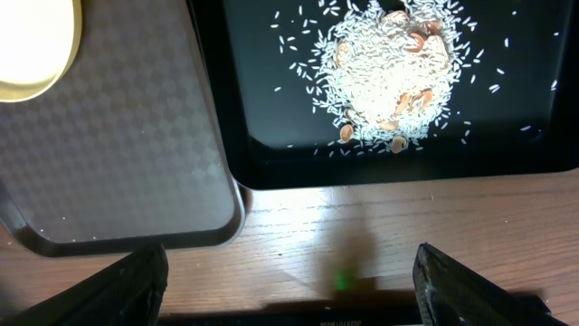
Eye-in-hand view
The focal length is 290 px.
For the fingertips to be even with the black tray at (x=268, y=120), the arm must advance 18 centimeters.
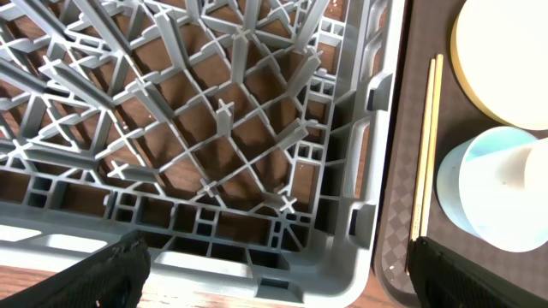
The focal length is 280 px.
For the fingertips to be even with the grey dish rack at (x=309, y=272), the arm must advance 8 centimeters.
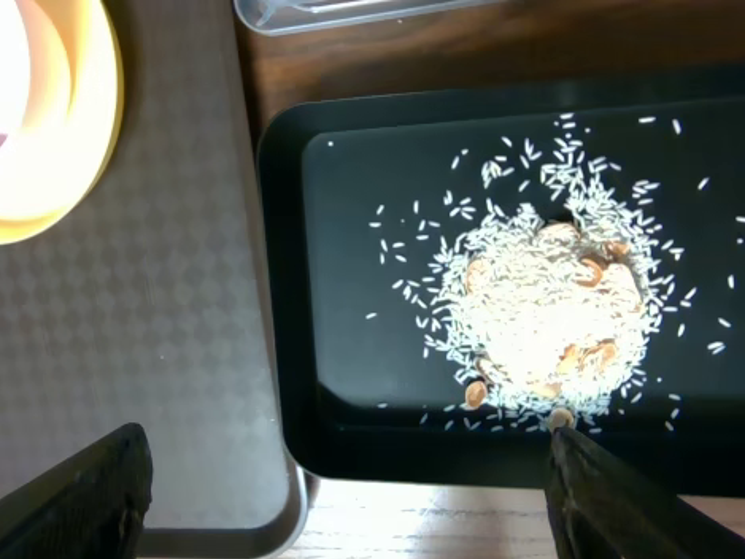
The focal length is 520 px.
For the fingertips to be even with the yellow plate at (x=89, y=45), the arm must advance 24 centimeters.
